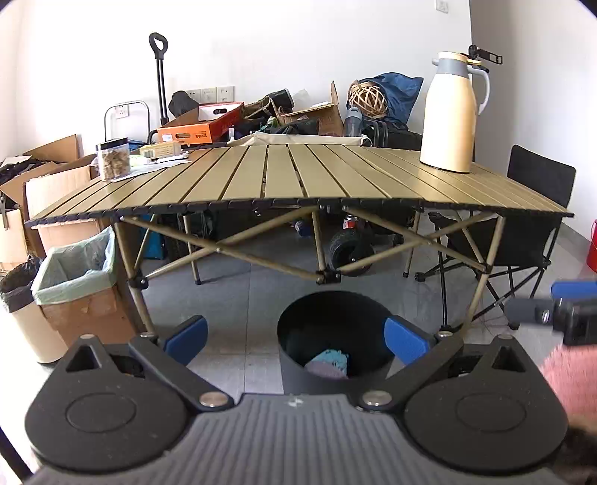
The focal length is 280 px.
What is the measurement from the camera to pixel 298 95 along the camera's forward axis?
3.787 feet

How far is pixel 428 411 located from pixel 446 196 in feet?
1.442

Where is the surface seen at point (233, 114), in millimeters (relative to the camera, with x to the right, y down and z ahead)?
(-250, -526, 980)

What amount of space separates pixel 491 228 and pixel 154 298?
127.7cm

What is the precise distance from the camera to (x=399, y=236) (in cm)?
126.5

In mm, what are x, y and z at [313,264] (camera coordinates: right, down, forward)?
(67, 65, 1153)

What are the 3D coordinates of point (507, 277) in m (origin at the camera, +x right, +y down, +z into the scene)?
(0.990, 0.135, 1.034)

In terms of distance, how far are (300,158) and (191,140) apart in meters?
0.471

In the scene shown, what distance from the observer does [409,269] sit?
111.7 centimetres

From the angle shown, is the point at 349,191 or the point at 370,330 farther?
the point at 370,330

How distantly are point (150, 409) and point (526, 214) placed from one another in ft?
1.962

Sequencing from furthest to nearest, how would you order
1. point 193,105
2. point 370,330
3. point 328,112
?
point 193,105 > point 328,112 > point 370,330

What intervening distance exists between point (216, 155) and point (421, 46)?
133.5 centimetres

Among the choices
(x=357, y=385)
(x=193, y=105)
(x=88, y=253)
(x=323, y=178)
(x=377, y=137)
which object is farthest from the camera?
(x=193, y=105)

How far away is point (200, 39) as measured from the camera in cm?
105.4

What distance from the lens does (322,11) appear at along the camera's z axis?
103.4cm

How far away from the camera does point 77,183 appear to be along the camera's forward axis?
744 mm

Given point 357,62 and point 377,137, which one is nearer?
point 377,137

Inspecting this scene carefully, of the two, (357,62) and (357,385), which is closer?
(357,385)

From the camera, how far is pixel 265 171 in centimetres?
53.0

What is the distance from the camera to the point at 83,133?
3.832 feet

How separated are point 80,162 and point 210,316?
1068 millimetres

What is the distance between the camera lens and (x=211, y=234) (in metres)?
1.012
